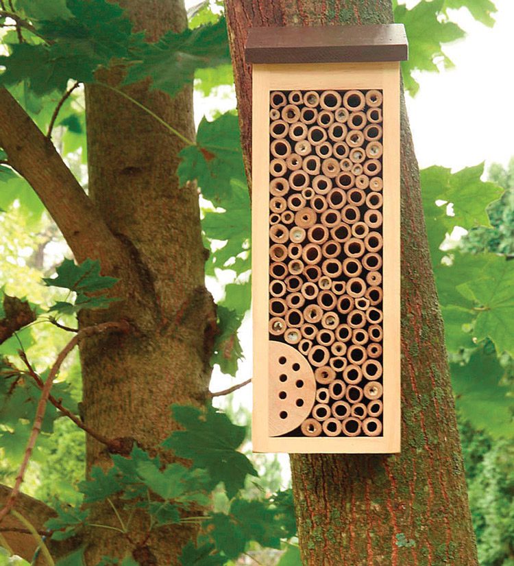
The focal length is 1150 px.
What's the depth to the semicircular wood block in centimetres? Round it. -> 85 cm
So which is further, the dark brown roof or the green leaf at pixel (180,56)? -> the green leaf
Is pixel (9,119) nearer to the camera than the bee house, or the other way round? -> the bee house
